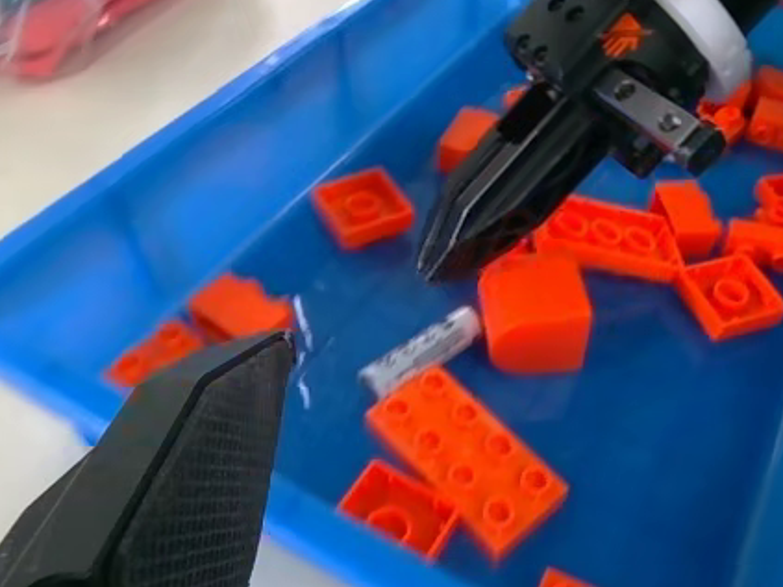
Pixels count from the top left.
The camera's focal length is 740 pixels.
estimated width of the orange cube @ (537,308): 4 centimetres.
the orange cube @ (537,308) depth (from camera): 24 centimetres.
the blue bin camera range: 22 centimetres.
